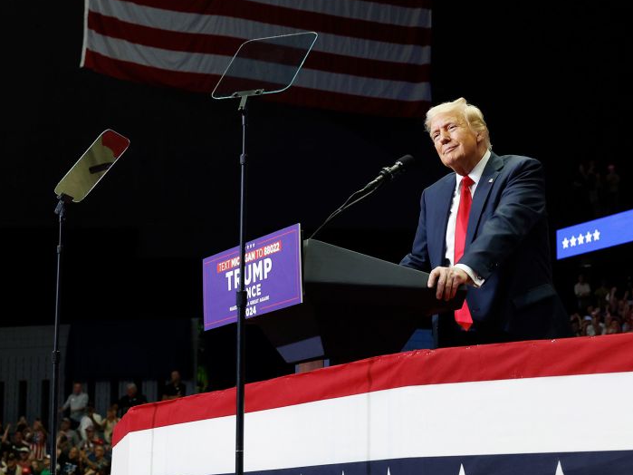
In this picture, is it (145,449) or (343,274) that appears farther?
(145,449)

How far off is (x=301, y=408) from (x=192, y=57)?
12.7 metres

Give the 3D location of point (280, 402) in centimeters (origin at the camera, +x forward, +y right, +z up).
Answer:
(393, -12, -56)

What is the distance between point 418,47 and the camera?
17.0 meters

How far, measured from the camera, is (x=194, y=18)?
16.1 m

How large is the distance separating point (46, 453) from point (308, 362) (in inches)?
541

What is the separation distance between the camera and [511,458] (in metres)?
3.15

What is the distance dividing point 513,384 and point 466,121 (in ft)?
3.39

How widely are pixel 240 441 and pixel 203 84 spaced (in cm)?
1313

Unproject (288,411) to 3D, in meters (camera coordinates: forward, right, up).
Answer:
(3.88, -0.09, -0.58)

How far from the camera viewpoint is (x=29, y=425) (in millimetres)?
19776

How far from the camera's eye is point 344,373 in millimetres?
3638

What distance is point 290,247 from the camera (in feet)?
13.0

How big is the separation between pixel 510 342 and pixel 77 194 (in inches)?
117

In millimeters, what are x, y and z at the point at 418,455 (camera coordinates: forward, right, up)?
(3355, 298, -635)

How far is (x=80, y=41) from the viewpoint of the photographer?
1706cm

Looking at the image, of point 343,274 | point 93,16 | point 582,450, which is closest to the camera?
point 582,450

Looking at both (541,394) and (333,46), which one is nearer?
(541,394)

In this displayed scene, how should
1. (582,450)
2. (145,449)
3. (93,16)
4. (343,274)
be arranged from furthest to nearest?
(93,16), (145,449), (343,274), (582,450)

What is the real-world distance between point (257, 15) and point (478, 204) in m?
12.8

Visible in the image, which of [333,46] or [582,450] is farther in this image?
[333,46]

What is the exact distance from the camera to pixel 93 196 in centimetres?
1834

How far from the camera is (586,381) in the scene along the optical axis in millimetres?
3067
